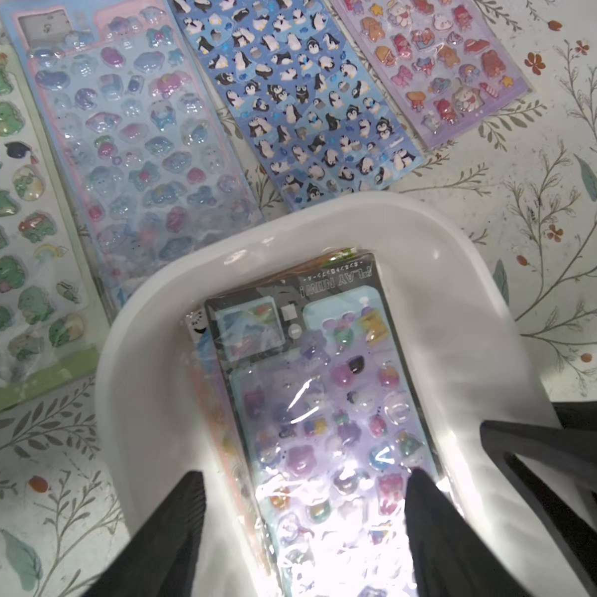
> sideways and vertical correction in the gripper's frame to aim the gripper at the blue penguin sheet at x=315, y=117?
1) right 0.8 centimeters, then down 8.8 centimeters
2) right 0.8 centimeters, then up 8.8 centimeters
2) right 0.8 centimeters, then up 8.8 centimeters
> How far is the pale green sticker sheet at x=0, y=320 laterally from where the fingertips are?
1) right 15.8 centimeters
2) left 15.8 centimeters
2) left 15.8 centimeters
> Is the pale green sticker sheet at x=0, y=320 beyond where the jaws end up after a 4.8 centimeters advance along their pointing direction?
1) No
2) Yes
2) Yes
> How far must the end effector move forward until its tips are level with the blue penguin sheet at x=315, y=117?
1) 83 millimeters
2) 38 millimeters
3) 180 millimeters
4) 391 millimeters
3) 180 millimeters
